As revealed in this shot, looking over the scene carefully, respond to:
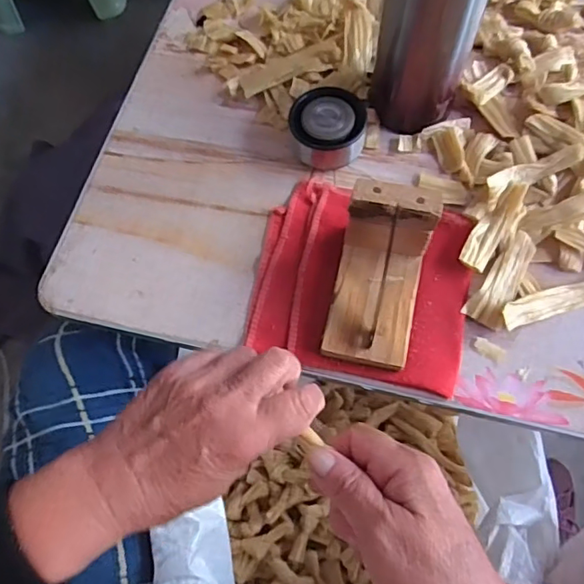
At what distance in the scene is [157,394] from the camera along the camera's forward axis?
0.972ft

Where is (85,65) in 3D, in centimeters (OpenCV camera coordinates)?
(-46.8, -51.5, 120.7)

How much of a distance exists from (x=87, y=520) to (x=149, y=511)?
1.19 inches

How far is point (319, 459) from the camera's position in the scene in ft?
0.93

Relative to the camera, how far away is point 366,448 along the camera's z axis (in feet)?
0.93

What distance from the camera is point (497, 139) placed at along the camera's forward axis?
1.503ft

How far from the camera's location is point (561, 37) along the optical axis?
0.52 meters

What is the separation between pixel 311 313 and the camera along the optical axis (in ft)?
1.33

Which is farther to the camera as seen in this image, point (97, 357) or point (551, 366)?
point (97, 357)

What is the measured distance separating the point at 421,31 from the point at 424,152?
102 mm

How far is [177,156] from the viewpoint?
1.587ft

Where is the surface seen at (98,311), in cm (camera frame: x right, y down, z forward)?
(-15.5, 1.6, 42.7)

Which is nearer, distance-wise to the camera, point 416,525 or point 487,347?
point 416,525

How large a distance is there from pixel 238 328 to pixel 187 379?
0.12 m

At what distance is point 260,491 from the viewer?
58.1 cm

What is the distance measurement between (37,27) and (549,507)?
1.42 metres

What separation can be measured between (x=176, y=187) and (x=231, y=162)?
2.14 inches

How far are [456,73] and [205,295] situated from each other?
27.1cm

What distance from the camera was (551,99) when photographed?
0.46 metres

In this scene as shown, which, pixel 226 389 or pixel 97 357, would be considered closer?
pixel 226 389

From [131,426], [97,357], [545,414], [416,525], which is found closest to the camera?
[416,525]

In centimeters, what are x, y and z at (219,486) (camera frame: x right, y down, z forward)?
(-3.9, 10.3, 28.3)

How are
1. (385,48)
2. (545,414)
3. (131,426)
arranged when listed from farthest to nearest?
(385,48) > (545,414) > (131,426)
